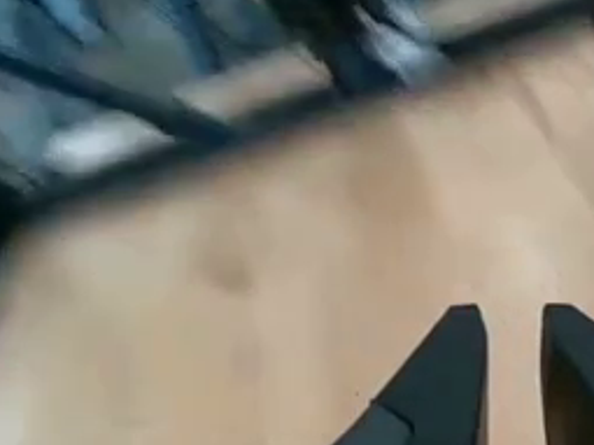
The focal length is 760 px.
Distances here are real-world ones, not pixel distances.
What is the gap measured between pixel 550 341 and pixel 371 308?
38.5cm

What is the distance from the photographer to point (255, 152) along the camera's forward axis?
2.342 ft

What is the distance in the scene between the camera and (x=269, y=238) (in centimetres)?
58.6

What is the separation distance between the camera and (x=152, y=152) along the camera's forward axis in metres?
0.751

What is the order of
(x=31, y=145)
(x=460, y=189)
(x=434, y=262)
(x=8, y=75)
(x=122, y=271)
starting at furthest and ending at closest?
(x=31, y=145) > (x=8, y=75) > (x=122, y=271) > (x=460, y=189) > (x=434, y=262)

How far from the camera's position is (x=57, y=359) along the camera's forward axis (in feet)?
1.853

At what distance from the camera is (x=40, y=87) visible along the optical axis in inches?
27.79

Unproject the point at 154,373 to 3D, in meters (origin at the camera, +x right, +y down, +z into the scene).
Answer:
(-0.088, 0.097, 0.508)

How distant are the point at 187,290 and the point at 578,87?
34.5 cm

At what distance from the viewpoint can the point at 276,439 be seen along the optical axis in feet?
1.380

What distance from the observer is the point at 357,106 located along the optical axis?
2.339 feet

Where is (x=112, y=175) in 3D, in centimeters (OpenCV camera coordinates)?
(-16.8, -4.4, 75.6)

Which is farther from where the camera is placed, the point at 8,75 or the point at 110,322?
the point at 8,75

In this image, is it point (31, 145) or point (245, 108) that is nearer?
point (245, 108)

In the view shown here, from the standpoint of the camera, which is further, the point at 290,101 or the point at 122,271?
the point at 290,101

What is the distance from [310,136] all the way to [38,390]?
30.7 centimetres

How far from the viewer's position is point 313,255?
546 mm

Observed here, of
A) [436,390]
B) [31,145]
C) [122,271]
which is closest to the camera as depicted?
[436,390]

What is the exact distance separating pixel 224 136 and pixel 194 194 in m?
0.076

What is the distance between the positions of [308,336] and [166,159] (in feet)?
1.070

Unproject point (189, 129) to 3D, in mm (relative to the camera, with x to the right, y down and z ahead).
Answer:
(-96, -87, 737)

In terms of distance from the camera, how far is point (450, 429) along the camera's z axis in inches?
2.70

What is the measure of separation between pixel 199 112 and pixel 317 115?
10.9 centimetres
